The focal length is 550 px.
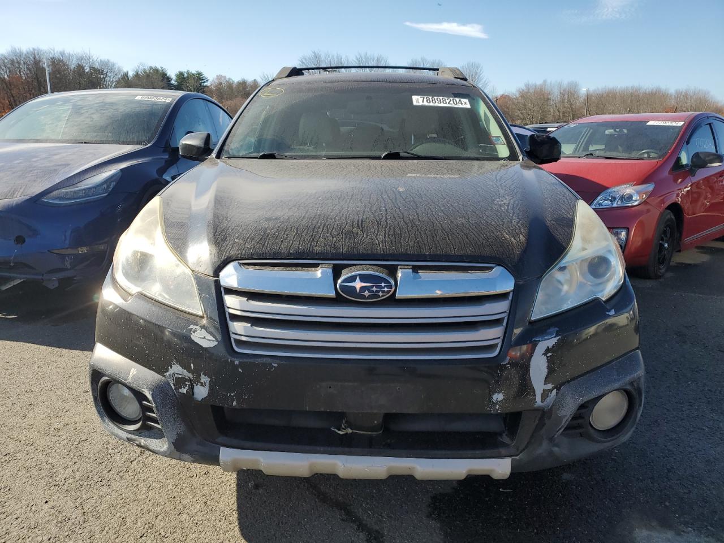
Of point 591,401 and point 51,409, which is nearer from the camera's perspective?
point 591,401

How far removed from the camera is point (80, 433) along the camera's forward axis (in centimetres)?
252

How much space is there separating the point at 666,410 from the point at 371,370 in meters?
1.95

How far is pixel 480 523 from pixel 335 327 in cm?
95

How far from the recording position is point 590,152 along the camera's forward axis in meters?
6.19

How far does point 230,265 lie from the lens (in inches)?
66.4

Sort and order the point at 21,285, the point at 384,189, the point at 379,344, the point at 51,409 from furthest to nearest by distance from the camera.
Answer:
the point at 21,285, the point at 51,409, the point at 384,189, the point at 379,344

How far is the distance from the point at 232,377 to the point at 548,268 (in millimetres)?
1029

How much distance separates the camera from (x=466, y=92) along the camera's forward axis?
3387 mm

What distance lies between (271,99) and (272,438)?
7.39 ft

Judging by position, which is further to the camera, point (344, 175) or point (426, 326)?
point (344, 175)

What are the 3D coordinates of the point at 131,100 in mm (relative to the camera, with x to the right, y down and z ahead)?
(-2171, -1612, 5184)

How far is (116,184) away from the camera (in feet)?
13.0

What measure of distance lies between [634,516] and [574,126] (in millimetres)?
5872

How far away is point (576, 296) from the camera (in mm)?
1763

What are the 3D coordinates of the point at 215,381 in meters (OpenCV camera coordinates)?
(-0.44, 0.33, 1.64)

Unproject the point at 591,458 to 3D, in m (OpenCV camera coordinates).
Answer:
(0.98, 0.80, 2.36)

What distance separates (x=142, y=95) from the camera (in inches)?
209

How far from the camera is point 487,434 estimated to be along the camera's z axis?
1.73 m

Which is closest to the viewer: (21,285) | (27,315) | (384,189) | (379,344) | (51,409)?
(379,344)

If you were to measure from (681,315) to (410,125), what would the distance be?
2.72 meters

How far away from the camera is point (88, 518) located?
6.47ft

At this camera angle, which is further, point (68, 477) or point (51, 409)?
point (51, 409)
